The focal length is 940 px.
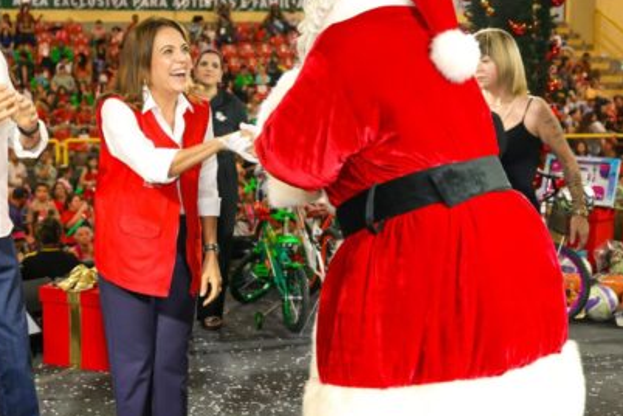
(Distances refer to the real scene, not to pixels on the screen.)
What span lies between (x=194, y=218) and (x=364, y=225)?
1456 mm

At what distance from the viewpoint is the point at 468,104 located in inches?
77.8

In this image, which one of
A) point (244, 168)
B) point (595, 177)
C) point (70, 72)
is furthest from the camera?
point (70, 72)

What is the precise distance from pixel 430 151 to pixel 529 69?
17.7ft

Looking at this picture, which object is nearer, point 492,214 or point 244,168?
point 492,214

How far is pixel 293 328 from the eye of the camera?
598 centimetres

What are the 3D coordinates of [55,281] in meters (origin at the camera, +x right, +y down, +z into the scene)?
(-1.48, 0.43, 5.37)

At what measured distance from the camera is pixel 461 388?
192cm

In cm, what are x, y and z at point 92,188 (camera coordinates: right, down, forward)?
(-222, -19, 942)

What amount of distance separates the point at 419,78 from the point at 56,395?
10.7 ft

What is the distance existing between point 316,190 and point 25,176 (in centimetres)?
803

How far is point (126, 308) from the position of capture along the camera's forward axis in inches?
125

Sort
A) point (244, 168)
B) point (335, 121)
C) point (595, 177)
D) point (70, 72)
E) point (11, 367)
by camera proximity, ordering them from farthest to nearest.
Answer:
point (70, 72)
point (244, 168)
point (595, 177)
point (11, 367)
point (335, 121)

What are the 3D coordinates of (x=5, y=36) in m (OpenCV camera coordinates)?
(-5.11, -2.86, 15.31)

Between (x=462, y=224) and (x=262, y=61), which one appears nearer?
(x=462, y=224)

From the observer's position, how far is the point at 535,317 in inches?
78.2

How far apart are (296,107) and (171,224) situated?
4.51ft

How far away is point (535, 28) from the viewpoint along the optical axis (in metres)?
7.04

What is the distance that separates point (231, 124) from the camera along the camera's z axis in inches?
231

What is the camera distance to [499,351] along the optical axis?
6.36 feet

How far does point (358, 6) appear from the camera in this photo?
1.94 metres

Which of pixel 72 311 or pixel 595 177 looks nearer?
pixel 72 311

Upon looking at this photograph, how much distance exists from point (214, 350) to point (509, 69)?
92.8 inches
